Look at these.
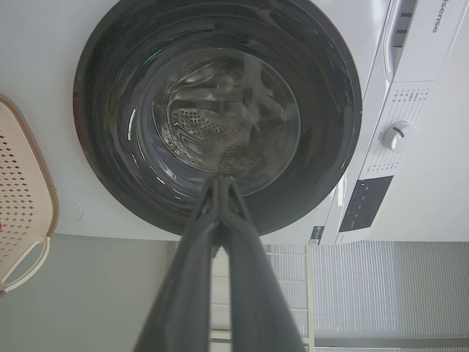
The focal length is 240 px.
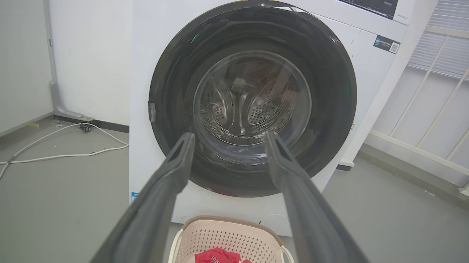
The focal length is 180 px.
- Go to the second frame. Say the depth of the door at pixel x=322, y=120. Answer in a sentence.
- The door at pixel x=322, y=120 is at a depth of 17.8 inches.
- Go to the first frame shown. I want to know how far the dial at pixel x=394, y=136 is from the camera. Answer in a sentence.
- In camera coordinates, the dial at pixel x=394, y=136 has a depth of 17.2 inches.
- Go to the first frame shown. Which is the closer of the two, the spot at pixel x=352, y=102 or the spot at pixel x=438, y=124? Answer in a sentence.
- Depth-wise, of the spot at pixel x=352, y=102 and the spot at pixel x=438, y=124, the nearer is the spot at pixel x=352, y=102.
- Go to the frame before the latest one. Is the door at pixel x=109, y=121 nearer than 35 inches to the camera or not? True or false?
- True.
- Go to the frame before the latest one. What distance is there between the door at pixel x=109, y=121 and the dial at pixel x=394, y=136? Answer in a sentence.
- The 3D distance between the door at pixel x=109, y=121 and the dial at pixel x=394, y=136 comes to 20.2 inches.
